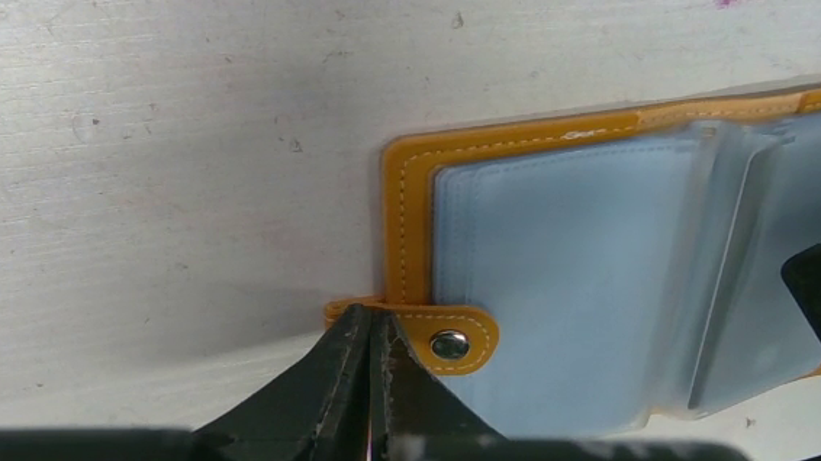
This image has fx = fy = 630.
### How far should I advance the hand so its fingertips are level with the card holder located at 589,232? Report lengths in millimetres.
Still 17 millimetres.

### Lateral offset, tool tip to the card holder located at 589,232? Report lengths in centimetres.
Around 5.2 centimetres to the right.

